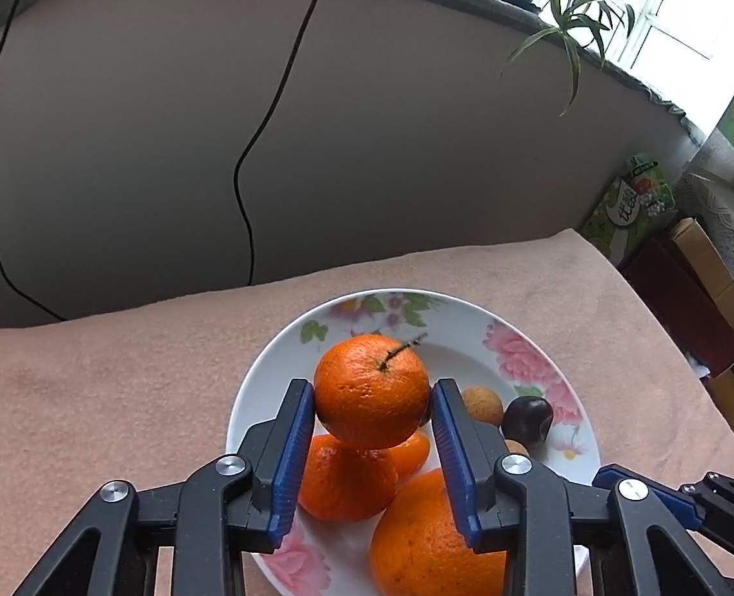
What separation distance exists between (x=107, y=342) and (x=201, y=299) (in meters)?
0.062

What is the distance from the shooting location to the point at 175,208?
0.305 meters

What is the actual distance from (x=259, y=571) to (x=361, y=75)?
347 millimetres

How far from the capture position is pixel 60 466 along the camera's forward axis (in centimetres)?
12.9

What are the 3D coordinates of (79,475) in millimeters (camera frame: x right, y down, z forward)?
(-129, 80, 131)

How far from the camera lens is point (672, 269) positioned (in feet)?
1.987

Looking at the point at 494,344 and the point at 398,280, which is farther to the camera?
the point at 398,280

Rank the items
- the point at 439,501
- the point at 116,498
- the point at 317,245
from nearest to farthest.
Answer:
the point at 116,498 → the point at 439,501 → the point at 317,245

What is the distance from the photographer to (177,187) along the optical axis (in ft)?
0.959

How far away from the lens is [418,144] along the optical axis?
0.387 meters

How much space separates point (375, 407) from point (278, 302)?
136 millimetres

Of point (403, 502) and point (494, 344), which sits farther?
point (494, 344)

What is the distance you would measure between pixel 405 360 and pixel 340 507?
0.062m

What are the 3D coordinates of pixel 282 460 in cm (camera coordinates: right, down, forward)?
(-1.9, 3.7, 8.3)

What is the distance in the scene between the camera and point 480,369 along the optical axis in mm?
210

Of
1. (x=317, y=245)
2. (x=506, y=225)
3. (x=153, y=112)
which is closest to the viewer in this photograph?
(x=153, y=112)

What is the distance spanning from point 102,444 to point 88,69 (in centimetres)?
23.7

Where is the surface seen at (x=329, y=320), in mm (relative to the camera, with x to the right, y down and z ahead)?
(-18, 11, 190)

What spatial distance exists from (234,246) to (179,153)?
0.118 m

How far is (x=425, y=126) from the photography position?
14.67 inches

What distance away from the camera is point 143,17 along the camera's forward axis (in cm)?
18.3

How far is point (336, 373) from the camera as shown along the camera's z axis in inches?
4.44

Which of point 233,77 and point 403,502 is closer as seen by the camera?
point 403,502
